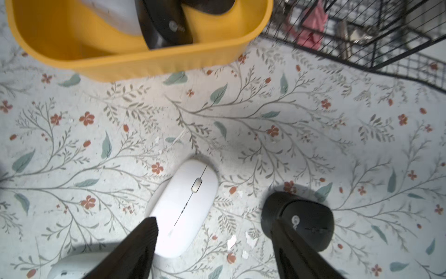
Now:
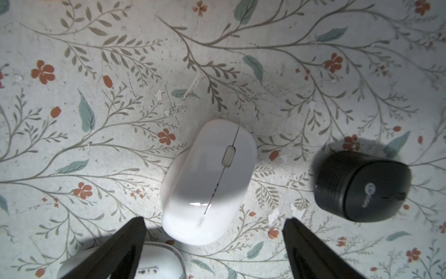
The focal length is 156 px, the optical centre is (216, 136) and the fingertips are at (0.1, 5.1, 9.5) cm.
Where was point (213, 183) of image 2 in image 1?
[183, 203]
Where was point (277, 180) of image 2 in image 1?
[235, 210]
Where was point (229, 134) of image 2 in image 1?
[199, 170]
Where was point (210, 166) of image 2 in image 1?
[182, 191]
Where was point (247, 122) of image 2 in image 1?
[215, 164]
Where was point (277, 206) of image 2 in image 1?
[234, 233]
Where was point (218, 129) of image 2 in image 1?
[192, 166]
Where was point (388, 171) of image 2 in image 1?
[310, 208]
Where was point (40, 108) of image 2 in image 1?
[77, 140]
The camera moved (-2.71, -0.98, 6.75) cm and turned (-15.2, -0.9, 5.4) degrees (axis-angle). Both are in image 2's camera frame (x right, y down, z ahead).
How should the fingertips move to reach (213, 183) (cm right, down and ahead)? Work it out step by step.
In image 1: (183, 203)
Lens distortion: small, but non-square pixels can throw off triangulation
Depth: about 12.3 cm
Right of the camera: about -0.2 cm
Down from the camera: about 3.4 cm
From the fingertips = (right, down, depth) - fingertips = (-0.2, 3.4, 12.3) - (0.1, 5.1, 9.5) = (-0.3, -1.7, 2.8) cm
Between the fingers? no
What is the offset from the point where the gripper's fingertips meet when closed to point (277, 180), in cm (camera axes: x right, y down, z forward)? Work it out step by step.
In image 1: (235, 210)
Lens distortion: small
Corrected for the turn = (235, 210) rotated by (15.2, 0.9, -5.4) degrees = (240, 162)
Shift in x = 240 - 277 = -37 px
Pixels from centre = 240 - 216 = 24 px
Depth = (focal length * move right - pixels from centre * move ahead) / shift = (156 * (-2.71) - 24 * 6.75) / (-37) = (-422.76 - 162) / (-37) = -584.76 / (-37) = 15.8 cm
Right of the camera: about 6.2 cm
Down from the camera: about 4.1 cm
From the fingertips = (right, down, depth) - fingertips = (6.2, 4.1, 15.8) - (0.1, 5.1, 9.5) = (6.1, -1.0, 6.3) cm
Between the fingers? no
